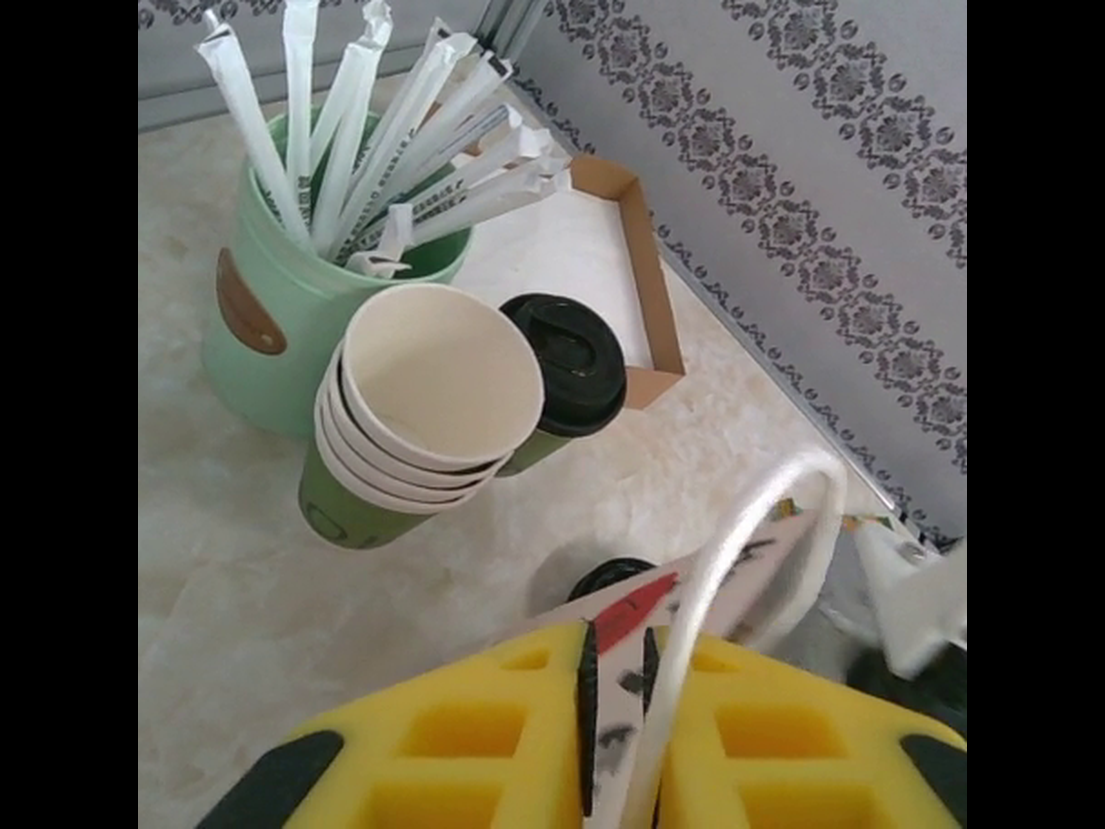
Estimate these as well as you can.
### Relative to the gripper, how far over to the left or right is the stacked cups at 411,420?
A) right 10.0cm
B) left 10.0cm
B

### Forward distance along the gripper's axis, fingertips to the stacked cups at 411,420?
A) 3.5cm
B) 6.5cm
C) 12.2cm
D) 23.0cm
D

